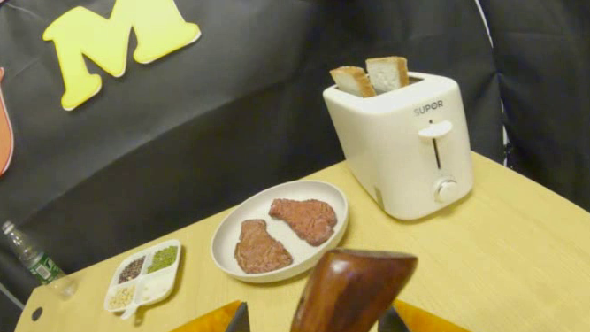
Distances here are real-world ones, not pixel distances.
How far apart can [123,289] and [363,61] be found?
2.284 ft

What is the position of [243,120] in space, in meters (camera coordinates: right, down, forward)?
(-0.107, -0.108, 0.586)

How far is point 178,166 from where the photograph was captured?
57.9cm

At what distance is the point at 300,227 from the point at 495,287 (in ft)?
0.800

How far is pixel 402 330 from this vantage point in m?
0.096

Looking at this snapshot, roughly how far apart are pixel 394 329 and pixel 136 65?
2.145 ft

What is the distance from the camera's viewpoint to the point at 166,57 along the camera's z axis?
523 mm

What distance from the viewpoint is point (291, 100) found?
1.952 feet

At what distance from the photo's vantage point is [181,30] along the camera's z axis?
1.693 feet

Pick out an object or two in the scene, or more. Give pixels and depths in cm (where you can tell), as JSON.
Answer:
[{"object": "tabletop", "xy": [536, 269], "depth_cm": 17.1}, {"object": "plate", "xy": [249, 212], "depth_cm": 45.3}, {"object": "toaster", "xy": [403, 145], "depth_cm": 25.8}, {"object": "divided dish", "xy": [144, 275], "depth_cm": 38.5}, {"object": "bottle", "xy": [32, 258]}]

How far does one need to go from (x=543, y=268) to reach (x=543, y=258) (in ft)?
0.047

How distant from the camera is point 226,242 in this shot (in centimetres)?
39.4

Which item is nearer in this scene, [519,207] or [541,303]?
[541,303]

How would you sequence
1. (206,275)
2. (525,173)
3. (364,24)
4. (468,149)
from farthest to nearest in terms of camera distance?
(525,173), (364,24), (206,275), (468,149)

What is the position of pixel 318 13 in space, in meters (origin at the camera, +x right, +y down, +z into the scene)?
(0.046, -0.385, 0.550)

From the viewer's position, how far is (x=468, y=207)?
0.936ft

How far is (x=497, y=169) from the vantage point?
32.2 centimetres

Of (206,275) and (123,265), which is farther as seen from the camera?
(123,265)
